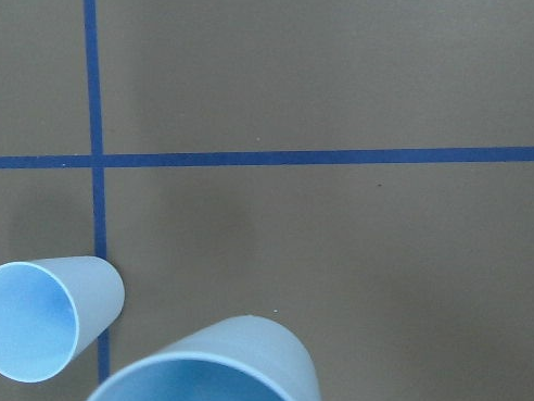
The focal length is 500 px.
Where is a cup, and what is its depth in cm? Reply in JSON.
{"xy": [39, 311], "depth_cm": 36.5}
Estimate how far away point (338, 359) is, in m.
0.365
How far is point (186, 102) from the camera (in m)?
0.376
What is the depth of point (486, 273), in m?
0.346
